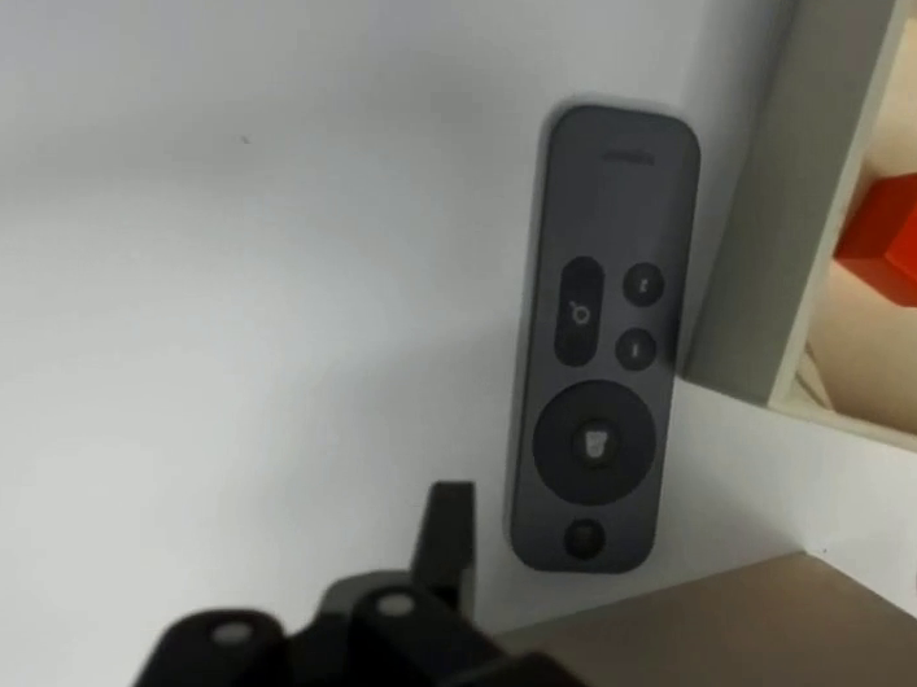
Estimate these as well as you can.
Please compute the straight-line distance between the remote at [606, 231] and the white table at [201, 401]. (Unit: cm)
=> 12.8
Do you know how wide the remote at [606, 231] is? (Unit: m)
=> 0.047
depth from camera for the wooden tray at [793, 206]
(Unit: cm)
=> 25.5
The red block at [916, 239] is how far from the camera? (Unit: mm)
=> 274
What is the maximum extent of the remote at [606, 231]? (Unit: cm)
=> 14.1
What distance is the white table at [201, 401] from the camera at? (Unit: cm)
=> 27.5
